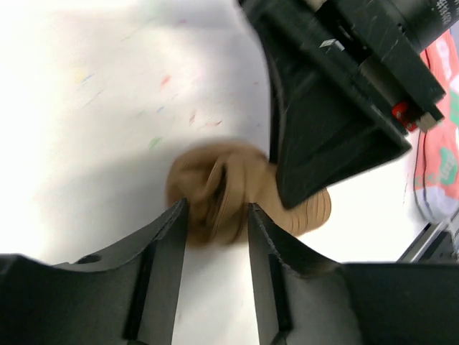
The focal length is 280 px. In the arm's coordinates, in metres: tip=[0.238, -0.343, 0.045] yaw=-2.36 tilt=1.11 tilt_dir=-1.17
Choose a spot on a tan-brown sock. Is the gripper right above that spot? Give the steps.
Tan-brown sock: at (220, 176)
Going straight down, the gripper lands at: (217, 207)
Offset right in the picture ≈ 0.001 m
Offset up in the picture ≈ 0.016 m
Picture right, in the arm's axes = (cos(yaw), sin(yaw)) = (cos(-2.36), sin(-2.36)) = (-0.710, -0.704)
Picture up, in the arm's axes = (-sin(yaw), cos(yaw)) = (0.704, -0.710)
Move = offset right × picture right + offset up × picture up = 0.001 × (-0.710, -0.704) + 0.016 × (0.704, -0.710) = (0.011, -0.012) m
Goal = tip + move = (0.238, -0.343) + (0.011, -0.012) = (0.249, -0.355) m
Distance to move = √(0.011² + (-0.012)²) = 0.016 m
Lined up (within 0.02 m)? 0.016 < 0.02, so yes
